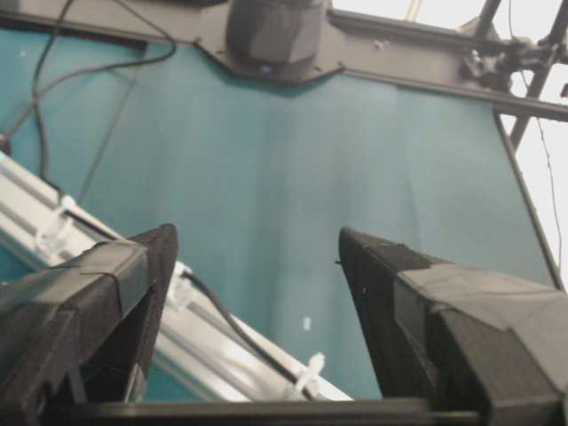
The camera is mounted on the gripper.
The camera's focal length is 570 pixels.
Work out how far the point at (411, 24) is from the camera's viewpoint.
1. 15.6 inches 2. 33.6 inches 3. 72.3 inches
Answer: 2
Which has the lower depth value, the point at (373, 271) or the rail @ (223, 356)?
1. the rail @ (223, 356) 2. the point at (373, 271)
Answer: 2
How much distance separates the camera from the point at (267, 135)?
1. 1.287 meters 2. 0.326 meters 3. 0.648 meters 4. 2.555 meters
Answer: 3
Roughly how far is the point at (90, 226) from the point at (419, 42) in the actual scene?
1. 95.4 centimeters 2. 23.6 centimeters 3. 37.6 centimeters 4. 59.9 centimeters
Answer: 4
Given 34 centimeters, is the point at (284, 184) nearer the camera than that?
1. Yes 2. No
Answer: 2
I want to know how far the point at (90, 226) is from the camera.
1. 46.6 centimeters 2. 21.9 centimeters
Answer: 1
